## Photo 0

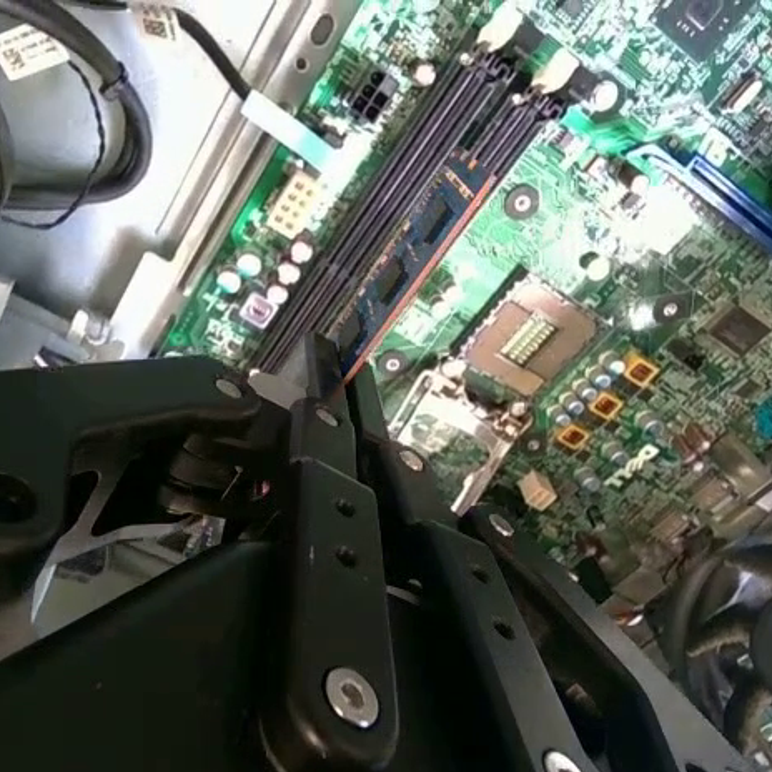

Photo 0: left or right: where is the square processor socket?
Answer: right
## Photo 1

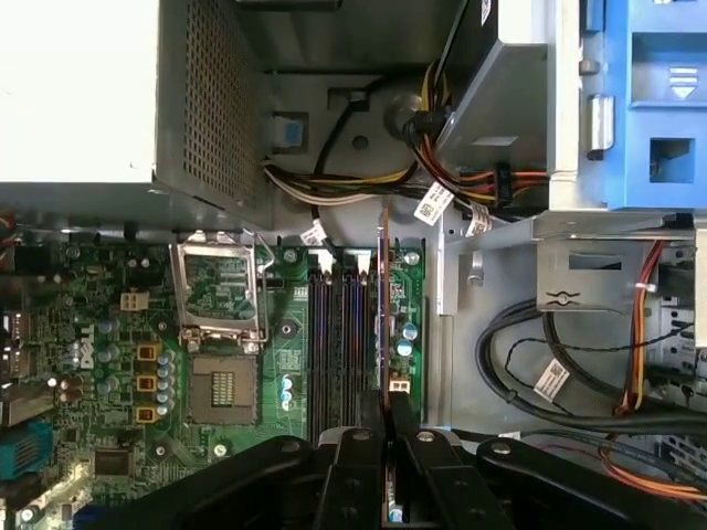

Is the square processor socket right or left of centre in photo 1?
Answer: left
